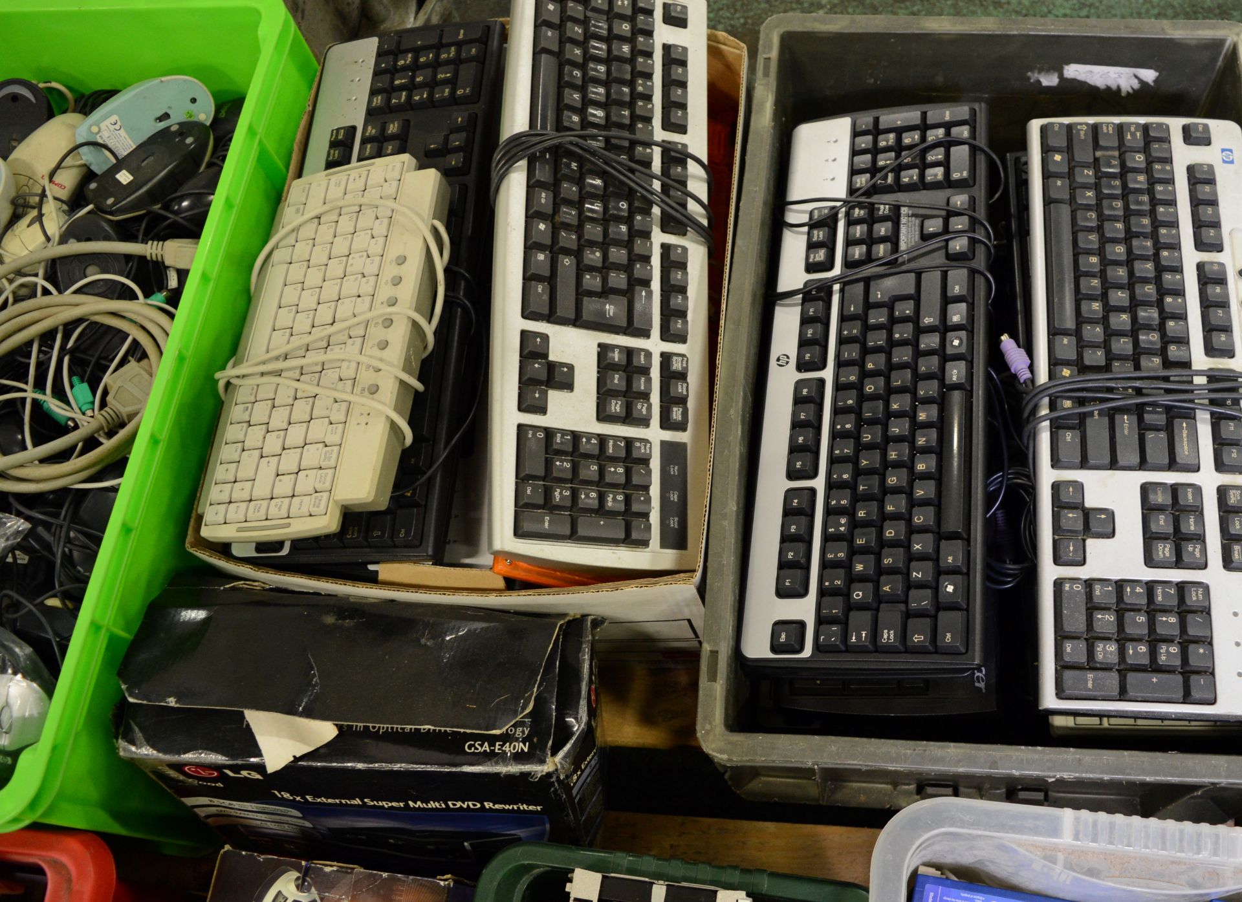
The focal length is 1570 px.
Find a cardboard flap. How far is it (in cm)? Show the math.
Location: (343, 659)
Edges: (127, 655), (541, 666)
Size in pixels = √((541 − 127)² + (666 − 655)²) = 414 px
Real size ≈ 28.8 cm
Depth = focal length × real size ÷ size in pixels = 1570 × 28.8 ÷ 414 = 109.2 cm
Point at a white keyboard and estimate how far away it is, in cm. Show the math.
Location: (326, 356)
Edges: (266, 538), (392, 159)
Size in pixels = √((392 − 266)² + (538 − 159)²) = 399 px
Real size ≈ 30.6 cm
Depth = focal length × real size ÷ size in pixels = 1570 × 30.6 ÷ 399 = 120.4 cm
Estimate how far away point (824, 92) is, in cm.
137.9
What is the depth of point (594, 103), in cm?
127.3
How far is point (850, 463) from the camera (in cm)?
120.0
